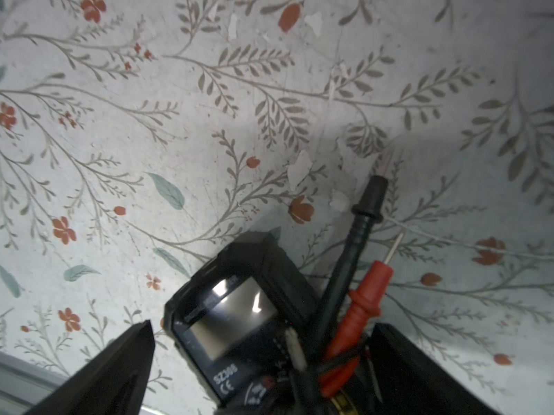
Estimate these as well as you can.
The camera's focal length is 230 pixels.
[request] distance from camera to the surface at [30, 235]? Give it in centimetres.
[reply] I'd say 15 centimetres.
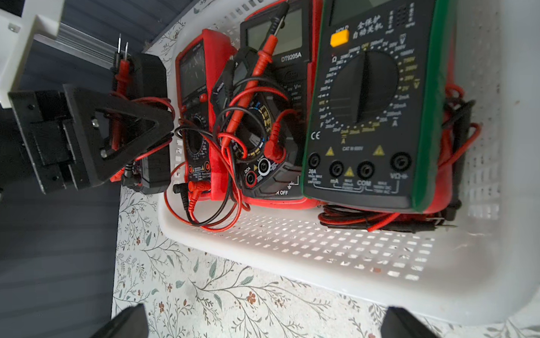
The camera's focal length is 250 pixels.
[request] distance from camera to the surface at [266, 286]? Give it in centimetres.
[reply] I'd say 34 centimetres.
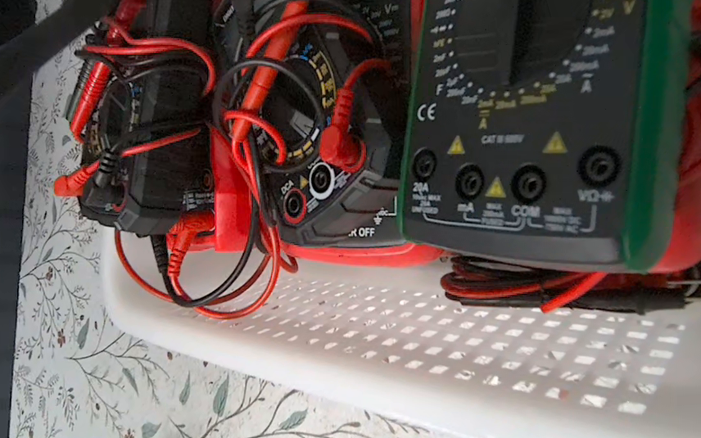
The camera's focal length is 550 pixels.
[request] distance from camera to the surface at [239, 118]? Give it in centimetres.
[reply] I'd say 21 centimetres.
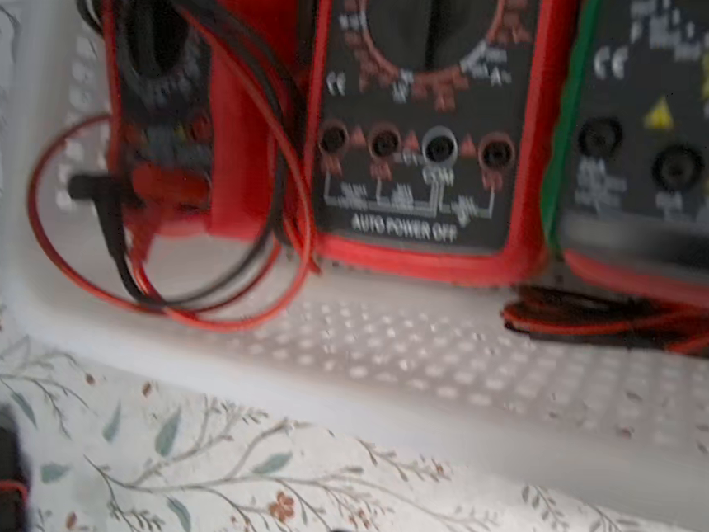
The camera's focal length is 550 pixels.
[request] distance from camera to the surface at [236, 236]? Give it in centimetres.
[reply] I'd say 22 centimetres.
